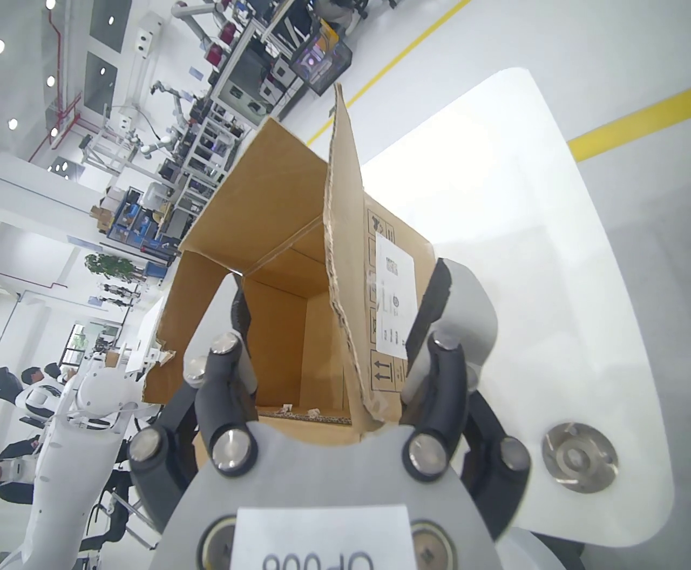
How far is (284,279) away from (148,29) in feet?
21.575

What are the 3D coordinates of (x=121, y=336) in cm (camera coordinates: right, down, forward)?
(-455.6, 121.2, 541.1)

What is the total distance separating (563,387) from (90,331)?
7.306 metres

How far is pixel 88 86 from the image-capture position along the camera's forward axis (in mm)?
4842

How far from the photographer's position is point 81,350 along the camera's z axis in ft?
16.172

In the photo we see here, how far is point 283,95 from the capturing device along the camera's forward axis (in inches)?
122.94

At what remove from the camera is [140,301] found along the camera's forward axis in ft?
18.236

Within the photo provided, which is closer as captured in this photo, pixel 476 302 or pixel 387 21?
pixel 476 302

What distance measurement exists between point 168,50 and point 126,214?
10.497 ft

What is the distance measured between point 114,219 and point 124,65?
9.946ft

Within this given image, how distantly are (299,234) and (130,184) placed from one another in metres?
6.442

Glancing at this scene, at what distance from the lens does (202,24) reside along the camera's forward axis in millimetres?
3345

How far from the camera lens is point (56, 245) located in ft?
15.923

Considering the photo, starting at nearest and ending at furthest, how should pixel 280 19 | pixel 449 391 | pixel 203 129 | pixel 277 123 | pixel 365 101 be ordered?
pixel 449 391, pixel 277 123, pixel 365 101, pixel 280 19, pixel 203 129

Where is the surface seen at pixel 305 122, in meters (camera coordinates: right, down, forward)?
(-0.323, -1.743, 2.813)

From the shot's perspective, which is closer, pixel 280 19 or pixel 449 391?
pixel 449 391

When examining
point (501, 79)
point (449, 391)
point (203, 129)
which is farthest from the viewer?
point (203, 129)

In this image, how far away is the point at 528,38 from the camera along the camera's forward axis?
3.541ft

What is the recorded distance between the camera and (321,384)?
1.440 ft

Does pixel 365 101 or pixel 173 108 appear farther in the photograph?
pixel 173 108

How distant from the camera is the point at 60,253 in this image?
490.1cm

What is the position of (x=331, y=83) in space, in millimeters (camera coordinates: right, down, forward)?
(-36, -2044, 2602)

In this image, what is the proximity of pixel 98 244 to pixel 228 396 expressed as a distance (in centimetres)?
685.5
